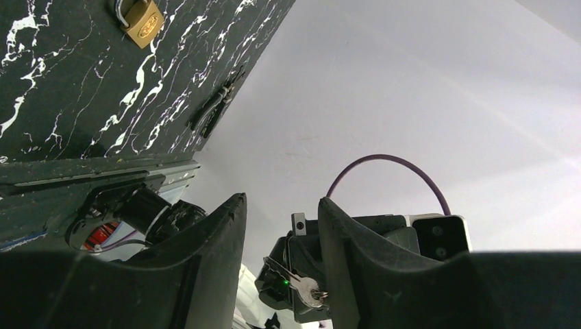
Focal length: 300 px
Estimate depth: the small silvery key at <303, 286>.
19.1 cm.
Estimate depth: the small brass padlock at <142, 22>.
25.4 cm.
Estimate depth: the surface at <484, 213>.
71.9 cm.
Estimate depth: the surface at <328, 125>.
72.4 cm.
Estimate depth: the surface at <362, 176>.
73.0 cm.
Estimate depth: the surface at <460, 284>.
3.4 cm.
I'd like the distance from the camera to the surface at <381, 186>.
73.0 cm.
